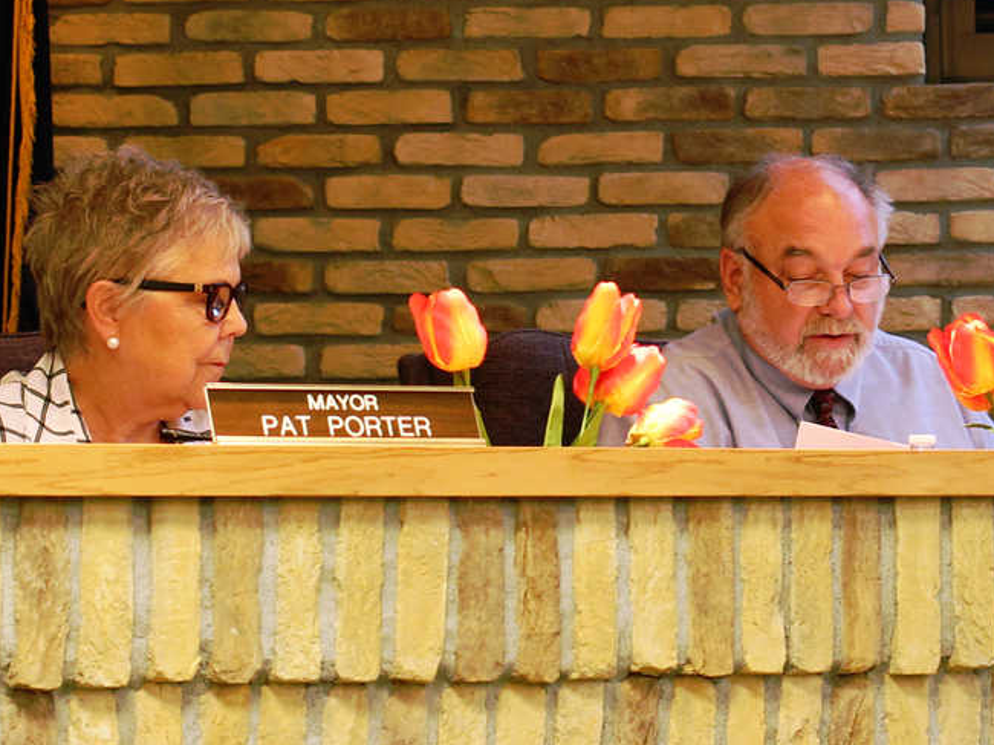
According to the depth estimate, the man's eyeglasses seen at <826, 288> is 284 cm from the camera.
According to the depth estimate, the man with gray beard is 284 cm from the camera.
